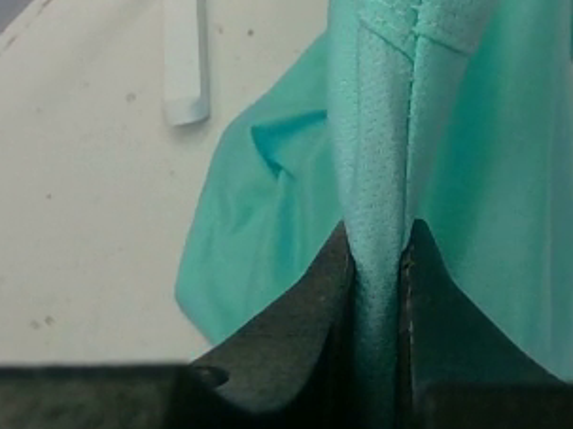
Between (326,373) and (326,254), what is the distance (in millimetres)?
40

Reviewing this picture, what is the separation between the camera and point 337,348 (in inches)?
3.98

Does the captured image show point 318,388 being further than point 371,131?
No

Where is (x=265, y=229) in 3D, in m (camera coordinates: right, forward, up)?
(-0.012, 0.504, -0.009)

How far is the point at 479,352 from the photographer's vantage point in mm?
86

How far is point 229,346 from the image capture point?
0.092m

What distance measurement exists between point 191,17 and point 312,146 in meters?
0.170

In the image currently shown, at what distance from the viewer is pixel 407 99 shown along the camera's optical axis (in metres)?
0.121

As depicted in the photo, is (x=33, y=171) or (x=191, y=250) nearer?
(x=191, y=250)

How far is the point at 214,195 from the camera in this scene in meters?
0.551

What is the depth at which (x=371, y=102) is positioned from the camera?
12.0cm

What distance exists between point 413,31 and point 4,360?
52.0 centimetres

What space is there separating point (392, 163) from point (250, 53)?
19.58 inches

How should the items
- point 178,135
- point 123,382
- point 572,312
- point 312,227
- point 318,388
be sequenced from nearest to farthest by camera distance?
point 123,382
point 318,388
point 572,312
point 312,227
point 178,135

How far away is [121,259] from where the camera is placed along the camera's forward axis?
22.46 inches

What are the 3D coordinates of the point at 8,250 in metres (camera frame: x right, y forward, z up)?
(-0.207, 0.608, -0.025)

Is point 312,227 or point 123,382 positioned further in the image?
point 312,227

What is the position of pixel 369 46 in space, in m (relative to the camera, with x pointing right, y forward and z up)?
(0.014, 0.121, 0.028)

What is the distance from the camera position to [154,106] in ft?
2.008

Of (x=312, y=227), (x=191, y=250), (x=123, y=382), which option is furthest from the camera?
(x=191, y=250)

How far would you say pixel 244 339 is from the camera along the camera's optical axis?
93 millimetres

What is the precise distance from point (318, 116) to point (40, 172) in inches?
9.39
